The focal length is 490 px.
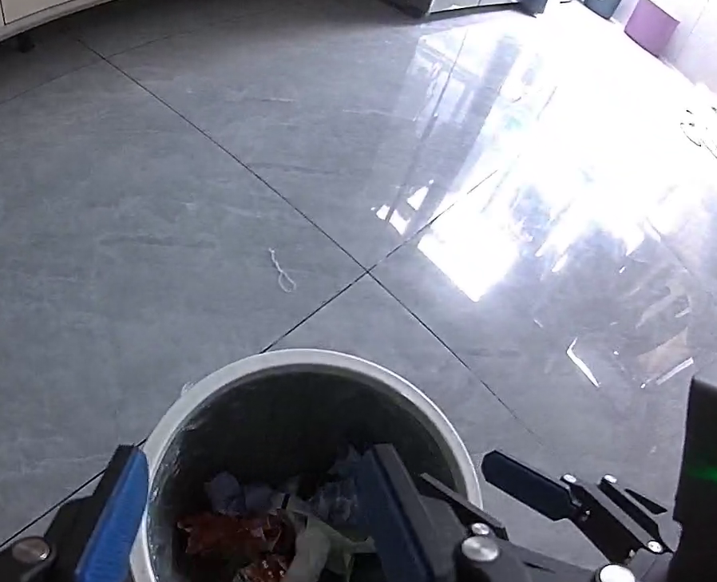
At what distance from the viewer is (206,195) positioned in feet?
2.510

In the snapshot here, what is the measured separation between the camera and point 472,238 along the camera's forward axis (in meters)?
0.891

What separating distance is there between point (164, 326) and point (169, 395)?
0.100 m

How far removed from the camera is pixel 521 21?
6.110 ft

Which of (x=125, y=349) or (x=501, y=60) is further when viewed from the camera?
(x=501, y=60)

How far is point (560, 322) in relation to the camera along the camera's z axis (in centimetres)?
84.4

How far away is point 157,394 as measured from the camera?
0.560m

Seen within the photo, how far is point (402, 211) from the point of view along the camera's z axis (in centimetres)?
87.3

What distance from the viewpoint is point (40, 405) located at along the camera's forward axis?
499 millimetres

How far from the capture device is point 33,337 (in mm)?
543

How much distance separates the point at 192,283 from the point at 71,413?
249 mm

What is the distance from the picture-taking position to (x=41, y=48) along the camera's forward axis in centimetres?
91.3

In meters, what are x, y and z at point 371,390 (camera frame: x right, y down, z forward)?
(0.011, 0.075, 0.365)

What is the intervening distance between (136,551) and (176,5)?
1.375m

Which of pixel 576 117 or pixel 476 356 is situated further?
pixel 576 117

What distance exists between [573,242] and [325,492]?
2.685 feet

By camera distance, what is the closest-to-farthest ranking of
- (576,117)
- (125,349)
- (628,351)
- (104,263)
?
(125,349), (104,263), (628,351), (576,117)

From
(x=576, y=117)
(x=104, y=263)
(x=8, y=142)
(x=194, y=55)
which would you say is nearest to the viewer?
(x=104, y=263)

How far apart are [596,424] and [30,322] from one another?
89.2 centimetres

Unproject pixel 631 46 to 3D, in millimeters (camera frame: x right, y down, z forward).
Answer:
(1842, -1558, 2519)

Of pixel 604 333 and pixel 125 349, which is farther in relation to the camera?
pixel 604 333

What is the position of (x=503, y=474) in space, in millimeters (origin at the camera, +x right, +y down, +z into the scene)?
(76, 89, 228)

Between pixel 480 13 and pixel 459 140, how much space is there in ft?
3.493
